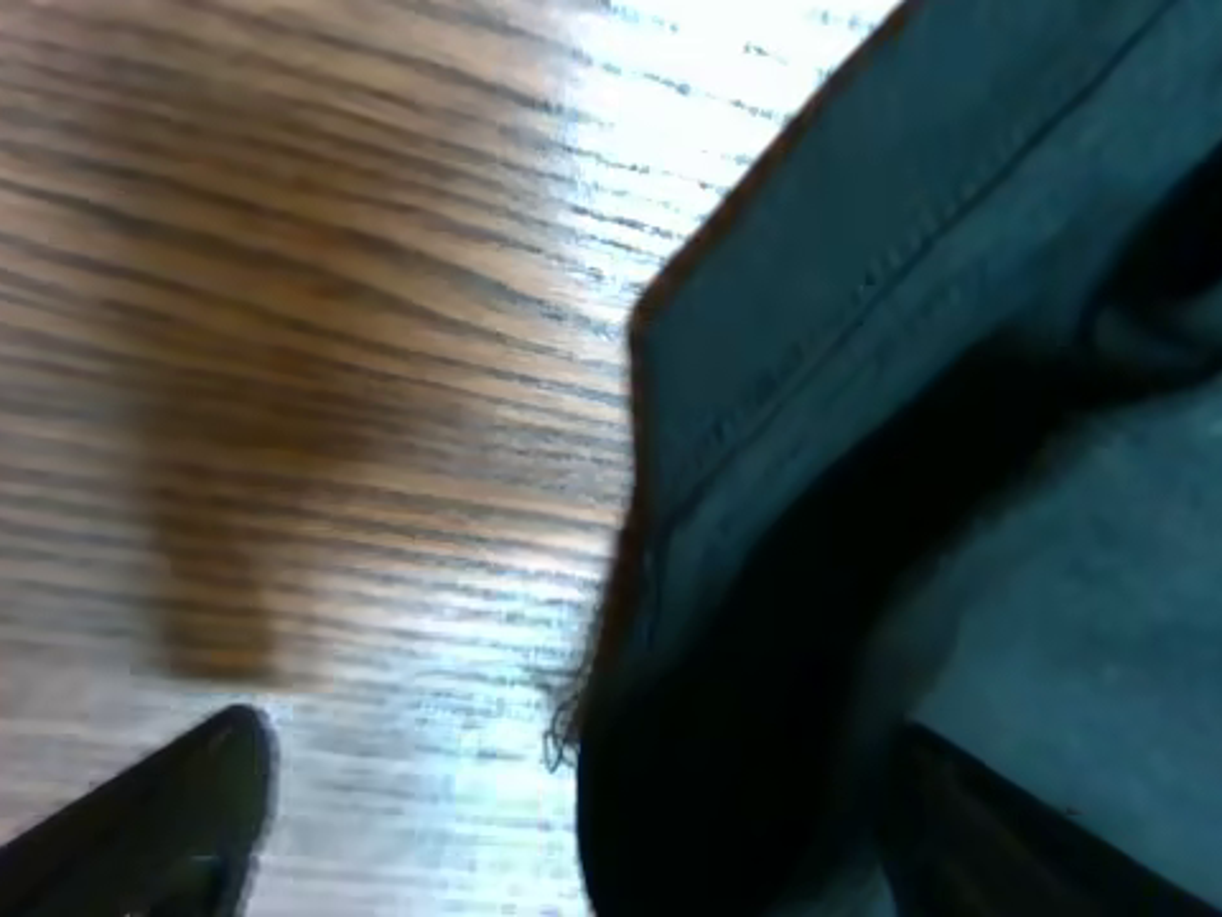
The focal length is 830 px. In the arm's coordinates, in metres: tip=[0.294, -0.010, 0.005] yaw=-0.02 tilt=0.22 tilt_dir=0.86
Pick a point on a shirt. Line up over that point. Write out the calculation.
Shirt: pixel (986, 383)
Going straight down, the gripper lands at: (555, 676)
Error right in the image ~ 0.057 m
Error up in the image ~ 0.038 m
Image right, in the arm's axes = (cos(yaw), sin(yaw)) = (cos(-0.02), sin(-0.02)) = (1.000, -0.020)
Image up, in the arm's axes = (-sin(yaw), cos(yaw)) = (0.020, 1.000)
Move = error right * image right + error up * image up = 0.057 * (1.000, -0.020) + 0.038 * (0.020, 1.000) = (0.058, 0.037) m
Goal = tip + move = (0.294, -0.010) + (0.058, 0.037) = (0.352, 0.027) m
Length of the move = sqrt(0.058**2 + 0.037**2) = 0.069 m
Lined up to begin with (within 0.02 m)? 0.069 >= 0.02, so no
